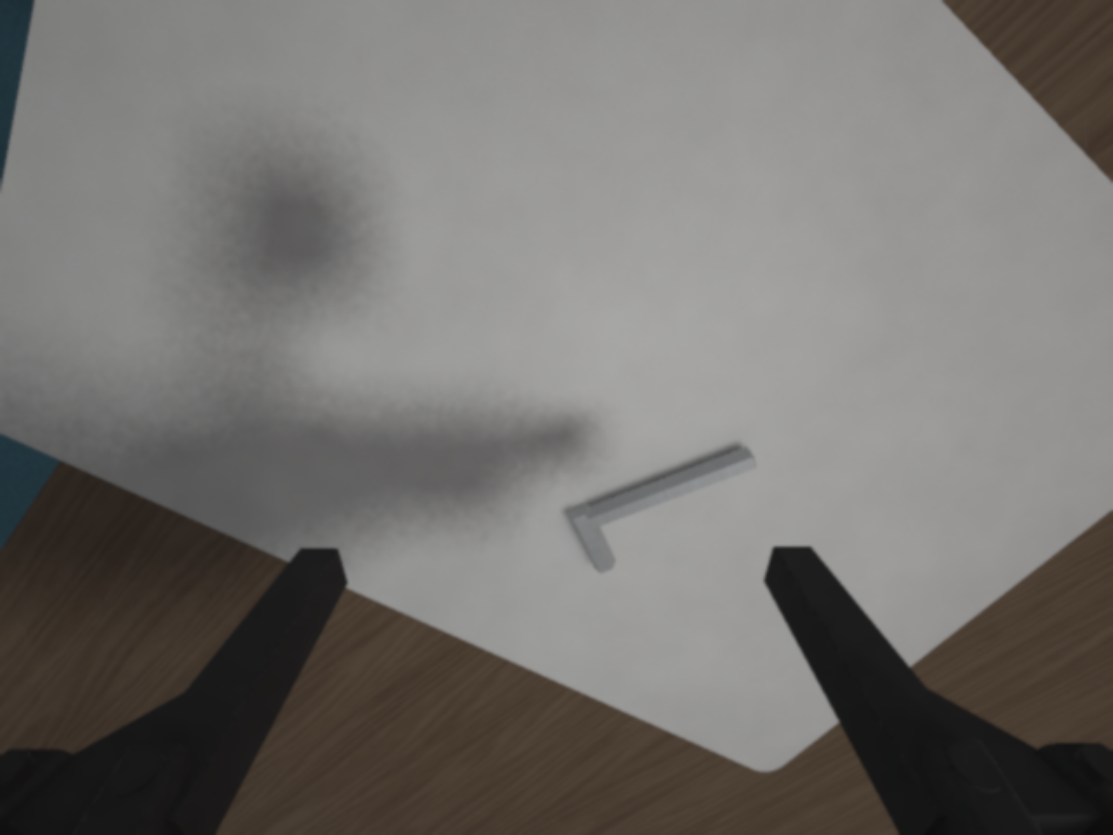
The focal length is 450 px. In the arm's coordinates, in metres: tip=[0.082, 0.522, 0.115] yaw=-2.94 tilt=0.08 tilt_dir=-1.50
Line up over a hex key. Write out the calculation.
Hex key: pixel (649, 496)
Going straight down, the gripper lands at: (552, 405)
Gap right in the image ~ 0.037 m
Gap up in the image ~ -0.034 m
Image right, in the arm's axes = (cos(yaw), sin(yaw)) = (cos(-2.94), sin(-2.94)) = (-0.980, -0.200)
Image up, in the arm's axes = (-sin(yaw), cos(yaw)) = (0.200, -0.980)
Move = gap right * image right + gap up * image up = 0.037 * (-0.980, -0.200) + (-0.034) * (0.200, -0.980) = (-0.043, 0.026) m
Goal = tip + move = (0.082, 0.522) + (-0.043, 0.026) = (0.039, 0.548) m
Length of the move = sqrt((-0.043)**2 + 0.026**2) = 0.050 m
Already lined up (within 0.02 m)? 0.050 >= 0.02, so no
